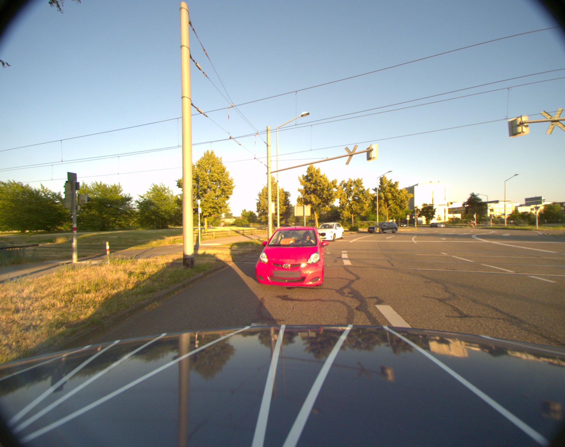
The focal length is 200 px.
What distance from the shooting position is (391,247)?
1231cm

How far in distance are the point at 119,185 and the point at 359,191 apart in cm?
4688

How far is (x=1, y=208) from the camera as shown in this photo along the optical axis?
3118 cm

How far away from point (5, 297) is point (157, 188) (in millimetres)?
44602

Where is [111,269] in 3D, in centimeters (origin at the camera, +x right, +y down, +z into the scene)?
(-623, 159, 719)

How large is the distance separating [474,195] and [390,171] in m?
53.9

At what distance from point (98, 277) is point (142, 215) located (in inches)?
1622

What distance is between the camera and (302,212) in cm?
2174

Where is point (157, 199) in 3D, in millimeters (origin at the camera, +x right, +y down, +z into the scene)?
(-25980, -5442, 40790)

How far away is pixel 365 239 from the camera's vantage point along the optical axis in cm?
1862

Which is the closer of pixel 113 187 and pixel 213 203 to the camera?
pixel 213 203

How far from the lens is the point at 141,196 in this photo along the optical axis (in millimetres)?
40490

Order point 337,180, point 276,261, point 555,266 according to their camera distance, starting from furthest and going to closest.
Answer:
point 337,180 → point 555,266 → point 276,261

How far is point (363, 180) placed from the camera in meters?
32.8

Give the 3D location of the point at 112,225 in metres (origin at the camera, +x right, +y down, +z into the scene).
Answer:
(-33.03, -0.04, 38.33)

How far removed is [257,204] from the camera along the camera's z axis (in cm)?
3411

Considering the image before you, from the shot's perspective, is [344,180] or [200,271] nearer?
[200,271]

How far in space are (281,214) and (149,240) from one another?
18.1 meters

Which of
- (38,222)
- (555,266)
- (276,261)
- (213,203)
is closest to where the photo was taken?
(276,261)

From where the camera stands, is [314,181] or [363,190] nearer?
[314,181]

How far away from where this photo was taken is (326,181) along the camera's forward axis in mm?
25300

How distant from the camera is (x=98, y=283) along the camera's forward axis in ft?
17.8

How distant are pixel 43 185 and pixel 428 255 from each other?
56795mm
